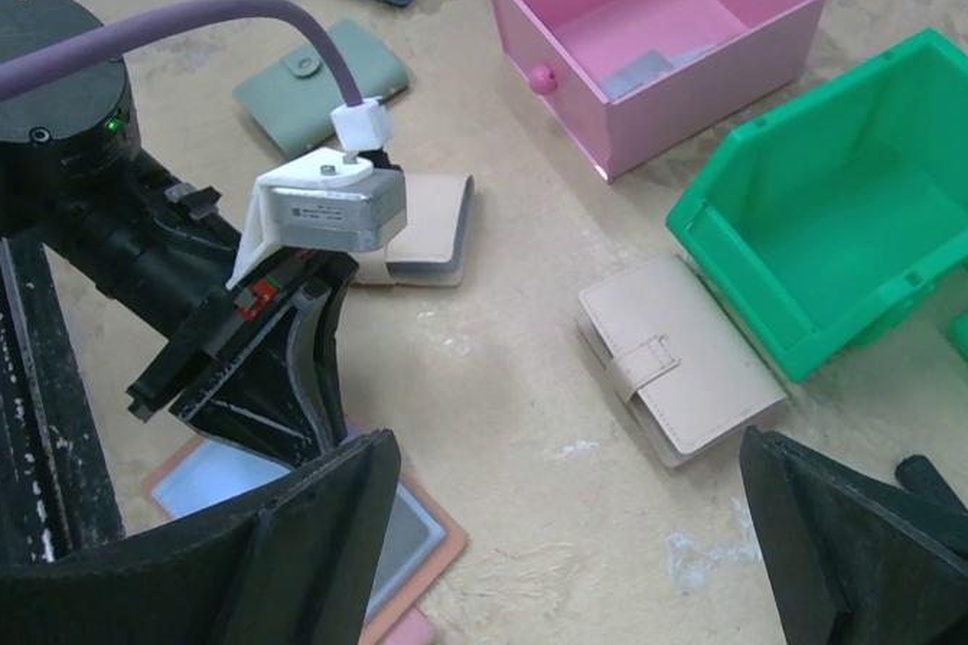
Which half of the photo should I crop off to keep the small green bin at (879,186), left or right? Left.
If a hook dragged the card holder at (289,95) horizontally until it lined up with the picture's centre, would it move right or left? Right.
